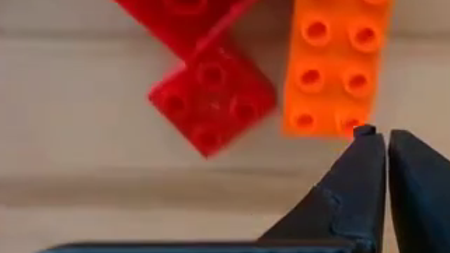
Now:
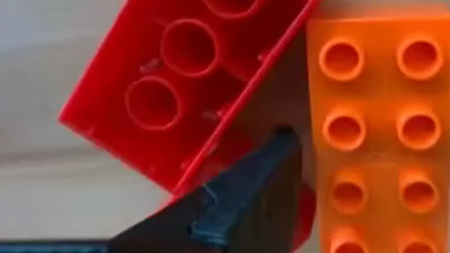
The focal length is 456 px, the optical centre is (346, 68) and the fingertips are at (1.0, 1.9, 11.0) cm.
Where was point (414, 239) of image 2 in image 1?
[348, 115]
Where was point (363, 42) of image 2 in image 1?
out of view
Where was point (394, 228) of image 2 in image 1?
[337, 106]
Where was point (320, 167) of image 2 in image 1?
[293, 55]
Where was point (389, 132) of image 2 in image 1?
[345, 37]
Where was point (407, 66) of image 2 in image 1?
out of view
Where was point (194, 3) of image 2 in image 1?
out of view
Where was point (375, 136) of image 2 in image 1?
[336, 39]
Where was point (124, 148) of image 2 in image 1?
[154, 24]
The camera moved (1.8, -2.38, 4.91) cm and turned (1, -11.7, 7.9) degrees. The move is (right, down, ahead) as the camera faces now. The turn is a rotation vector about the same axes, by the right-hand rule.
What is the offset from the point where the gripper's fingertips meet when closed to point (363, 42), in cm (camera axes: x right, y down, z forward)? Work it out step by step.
Same point in image 1: out of view, so can't triangulate
Depth ~ 9.1 cm
Right of the camera = (x - centre x) * depth / focal length = (363 - 346) * 9.1 / 456 = 0.3 cm
Down from the camera = (y - centre y) * depth / focal length = (42 - 68) * 9.1 / 456 = -0.5 cm
From the fingertips = (right, down, depth) - fingertips = (0.3, -0.5, 9.1) - (1.0, 1.9, 11.0) = (-0.7, -2.4, -1.9) cm
Between the fingers? no
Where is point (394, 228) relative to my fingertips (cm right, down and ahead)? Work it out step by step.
Same point in image 1: (337, 106)
Lens distortion: small
Corrected for the turn = (337, 106) rotated by (-1, 11.7, -7.9) degrees = (437, 109)
Shift in y = 109 - 228 = -119 px
Pixels from centre = 109 - 68 = 41 px
Depth = (focal length * move down - pixels from centre * move ahead) / shift = (456 * (-2.38) - 41 * 4.91) / (-119) = (-1085.28 - 201.31) / (-119) = -1286.59 / (-119) = 10.8 cm
Right of the camera = (x - centre x) * depth / focal length = (394 - 346) * 10.8 / 456 = 1.1 cm
Down from the camera = (y - centre y) * depth / focal length = (228 - 68) * 10.8 / 456 = 3.8 cm
From the fingertips = (right, down, depth) - fingertips = (1.1, 3.8, 10.8) - (1.0, 1.9, 11.0) = (0.1, 1.9, -0.2) cm
Between the fingers? maybe
